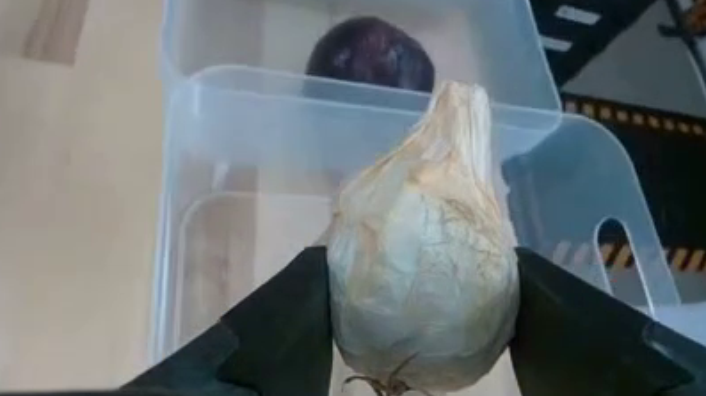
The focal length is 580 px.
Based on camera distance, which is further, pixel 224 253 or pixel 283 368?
pixel 224 253

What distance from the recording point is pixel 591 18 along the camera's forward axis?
1.501ft

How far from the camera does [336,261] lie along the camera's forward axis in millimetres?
99

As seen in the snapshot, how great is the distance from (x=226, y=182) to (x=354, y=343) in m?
0.186

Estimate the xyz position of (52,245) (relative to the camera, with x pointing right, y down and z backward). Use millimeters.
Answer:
(-120, 19, -233)

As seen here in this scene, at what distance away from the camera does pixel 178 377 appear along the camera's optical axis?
63 millimetres

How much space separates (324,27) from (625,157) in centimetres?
18.0

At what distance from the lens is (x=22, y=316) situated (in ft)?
0.718

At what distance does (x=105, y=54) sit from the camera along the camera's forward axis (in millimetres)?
279

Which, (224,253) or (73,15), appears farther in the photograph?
(73,15)

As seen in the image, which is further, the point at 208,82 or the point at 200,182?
the point at 200,182

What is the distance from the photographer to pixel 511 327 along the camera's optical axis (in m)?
0.096

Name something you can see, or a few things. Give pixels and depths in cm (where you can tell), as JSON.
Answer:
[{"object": "clear bin", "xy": [596, 199]}, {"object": "pale garlic bulb", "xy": [424, 265], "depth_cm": 9.4}]

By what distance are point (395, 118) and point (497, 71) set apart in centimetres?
12.4

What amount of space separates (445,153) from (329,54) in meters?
0.177

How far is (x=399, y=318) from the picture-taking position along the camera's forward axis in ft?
0.307

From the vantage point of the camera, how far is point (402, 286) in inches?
3.68

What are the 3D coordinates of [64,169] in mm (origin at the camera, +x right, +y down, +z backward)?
(-123, -12, -248)
